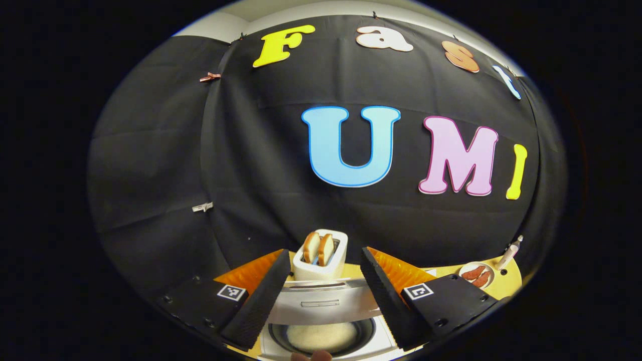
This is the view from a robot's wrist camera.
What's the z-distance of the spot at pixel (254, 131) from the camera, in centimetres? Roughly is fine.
57 centimetres
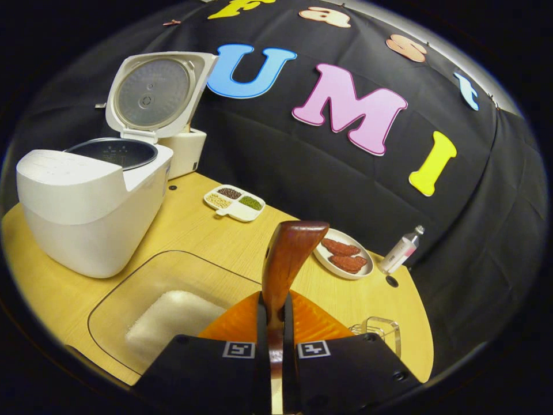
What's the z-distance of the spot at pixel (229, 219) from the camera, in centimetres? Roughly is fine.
45 centimetres
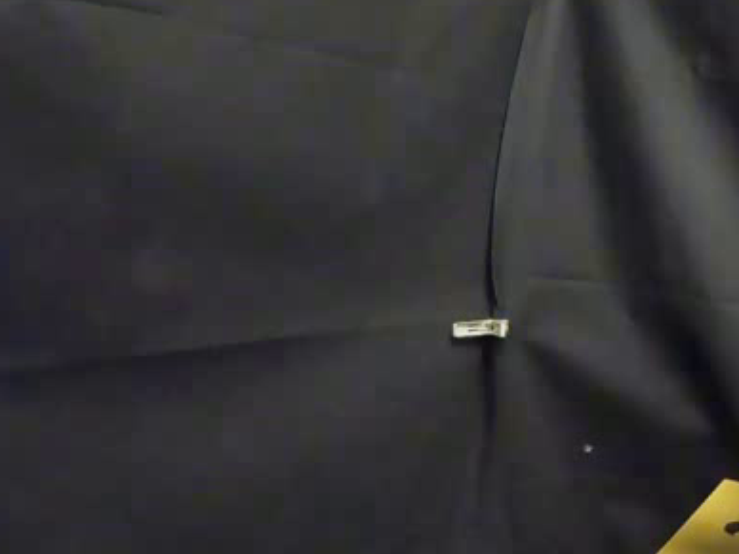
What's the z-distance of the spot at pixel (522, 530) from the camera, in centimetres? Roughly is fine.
98 centimetres
